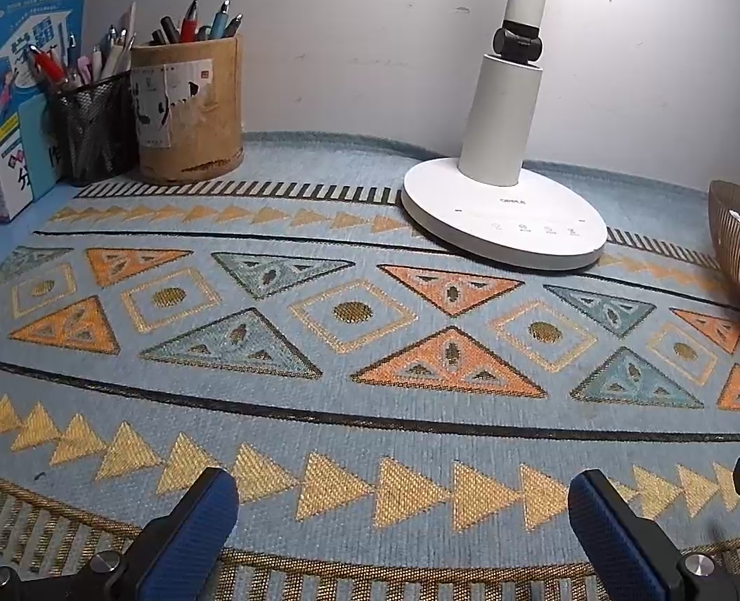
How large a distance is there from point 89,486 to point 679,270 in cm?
41.2

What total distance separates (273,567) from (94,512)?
0.234 feet

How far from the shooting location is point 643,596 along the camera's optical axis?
0.056m

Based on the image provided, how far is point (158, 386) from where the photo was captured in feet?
0.556

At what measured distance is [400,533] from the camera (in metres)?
0.127

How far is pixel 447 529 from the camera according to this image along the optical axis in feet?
0.425

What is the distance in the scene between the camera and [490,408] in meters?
0.173

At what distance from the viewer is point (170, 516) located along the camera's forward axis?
8.1 cm

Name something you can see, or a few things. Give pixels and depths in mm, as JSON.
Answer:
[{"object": "patterned mat", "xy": [403, 319], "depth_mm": 213}]

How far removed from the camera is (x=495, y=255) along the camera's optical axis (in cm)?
25.5

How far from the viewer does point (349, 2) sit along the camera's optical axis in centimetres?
31.5

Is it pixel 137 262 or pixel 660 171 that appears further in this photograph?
pixel 660 171

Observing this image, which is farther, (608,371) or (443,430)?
(608,371)

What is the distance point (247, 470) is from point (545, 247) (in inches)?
8.35

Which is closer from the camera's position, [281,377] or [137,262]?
[281,377]

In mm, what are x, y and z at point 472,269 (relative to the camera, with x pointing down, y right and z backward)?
(-19, 61, -254)

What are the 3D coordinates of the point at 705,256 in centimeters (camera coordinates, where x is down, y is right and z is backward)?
(-5.4, 32.2, -32.6)

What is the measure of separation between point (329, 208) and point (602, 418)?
0.221 m
